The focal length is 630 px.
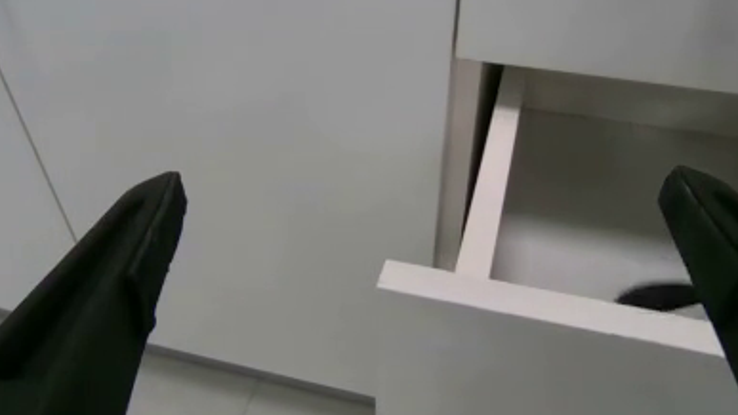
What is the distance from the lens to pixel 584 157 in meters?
0.613

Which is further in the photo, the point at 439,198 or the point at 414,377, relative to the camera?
the point at 439,198

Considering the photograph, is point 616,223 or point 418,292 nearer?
point 418,292

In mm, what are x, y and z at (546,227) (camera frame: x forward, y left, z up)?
(547, -157, -18)

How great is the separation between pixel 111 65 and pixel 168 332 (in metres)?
0.330

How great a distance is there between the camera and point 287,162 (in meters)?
0.517

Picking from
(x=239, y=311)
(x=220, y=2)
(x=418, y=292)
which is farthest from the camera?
(x=239, y=311)

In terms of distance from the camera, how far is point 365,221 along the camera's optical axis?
1.746 feet

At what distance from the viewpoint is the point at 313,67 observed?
1.501 feet

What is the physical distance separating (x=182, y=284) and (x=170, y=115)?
0.207 m

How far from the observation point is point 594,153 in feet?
2.023

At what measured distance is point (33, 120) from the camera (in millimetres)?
565

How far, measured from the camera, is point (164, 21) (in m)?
0.467

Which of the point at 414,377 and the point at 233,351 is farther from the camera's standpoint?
the point at 233,351

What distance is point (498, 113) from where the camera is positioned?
0.440 metres

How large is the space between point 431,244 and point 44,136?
14.22 inches

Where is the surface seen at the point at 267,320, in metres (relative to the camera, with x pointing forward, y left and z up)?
(0.649, 0.104, -0.118)

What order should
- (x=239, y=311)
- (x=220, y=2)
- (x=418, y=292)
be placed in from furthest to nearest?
1. (x=239, y=311)
2. (x=220, y=2)
3. (x=418, y=292)

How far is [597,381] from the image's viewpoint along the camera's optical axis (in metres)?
0.274

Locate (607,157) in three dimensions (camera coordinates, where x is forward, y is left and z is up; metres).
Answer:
(0.612, -0.236, 0.050)

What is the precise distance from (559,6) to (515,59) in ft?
0.142

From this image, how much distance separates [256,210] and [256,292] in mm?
107

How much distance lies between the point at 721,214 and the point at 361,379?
0.603m
